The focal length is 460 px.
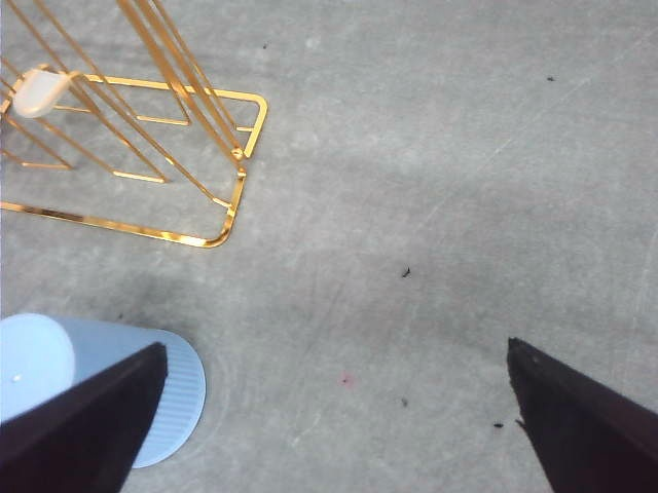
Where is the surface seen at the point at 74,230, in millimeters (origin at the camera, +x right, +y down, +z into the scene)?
(-193, -11, 343)

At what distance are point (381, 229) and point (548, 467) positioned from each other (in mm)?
228

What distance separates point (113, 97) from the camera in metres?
0.386

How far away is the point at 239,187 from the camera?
33.7 centimetres

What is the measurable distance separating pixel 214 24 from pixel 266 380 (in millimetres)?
302

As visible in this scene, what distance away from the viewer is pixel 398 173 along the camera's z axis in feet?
1.077

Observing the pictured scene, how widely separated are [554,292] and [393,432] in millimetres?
129

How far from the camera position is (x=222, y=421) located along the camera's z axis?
0.926ft

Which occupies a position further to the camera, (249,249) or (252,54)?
(252,54)

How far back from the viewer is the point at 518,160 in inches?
12.61

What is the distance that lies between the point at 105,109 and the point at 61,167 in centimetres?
6.0

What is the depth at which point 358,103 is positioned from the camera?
35.4cm

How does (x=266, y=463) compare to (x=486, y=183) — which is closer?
(x=266, y=463)

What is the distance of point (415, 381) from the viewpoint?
0.277m

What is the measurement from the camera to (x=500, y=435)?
0.856ft

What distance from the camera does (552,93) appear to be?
33.6 cm

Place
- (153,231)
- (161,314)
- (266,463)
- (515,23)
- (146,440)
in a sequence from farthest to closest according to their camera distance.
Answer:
(515,23) → (153,231) → (161,314) → (266,463) → (146,440)

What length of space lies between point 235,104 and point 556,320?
0.277m

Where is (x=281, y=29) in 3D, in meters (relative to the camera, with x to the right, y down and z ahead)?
(-0.047, -0.180, 0.390)

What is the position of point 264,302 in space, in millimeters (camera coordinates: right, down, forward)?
(-48, 38, 306)

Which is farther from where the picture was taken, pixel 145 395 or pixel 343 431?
pixel 343 431

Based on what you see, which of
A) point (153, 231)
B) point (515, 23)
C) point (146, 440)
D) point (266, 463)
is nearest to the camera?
point (146, 440)

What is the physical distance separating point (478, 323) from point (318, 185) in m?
0.143
